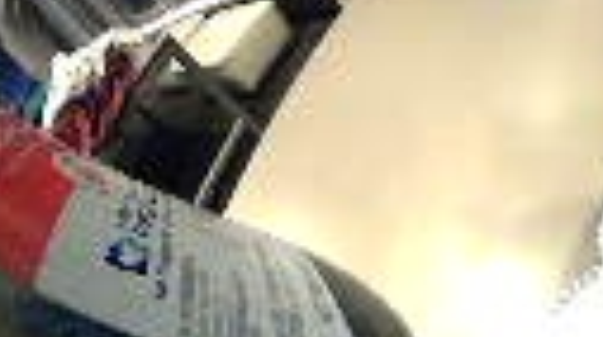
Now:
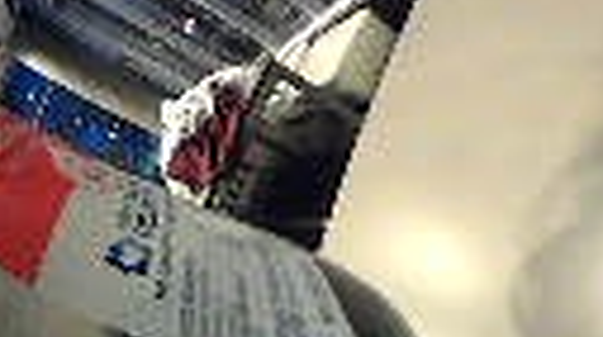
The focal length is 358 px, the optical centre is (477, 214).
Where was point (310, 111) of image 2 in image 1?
[188, 87]
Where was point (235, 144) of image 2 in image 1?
[119, 114]
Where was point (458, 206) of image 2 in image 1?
[320, 230]
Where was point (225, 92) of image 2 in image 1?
[119, 57]
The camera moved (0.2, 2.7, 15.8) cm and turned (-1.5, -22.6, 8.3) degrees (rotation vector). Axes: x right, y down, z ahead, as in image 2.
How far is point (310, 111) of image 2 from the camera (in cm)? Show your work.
Match in image 1: (188, 87)
Lens distortion: too large to triangulate
Depth by eye ≈ 217.7 cm
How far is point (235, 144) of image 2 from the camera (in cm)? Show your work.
Match in image 1: (119, 114)
Lens distortion: too large to triangulate
Depth by eye ≈ 103.2 cm
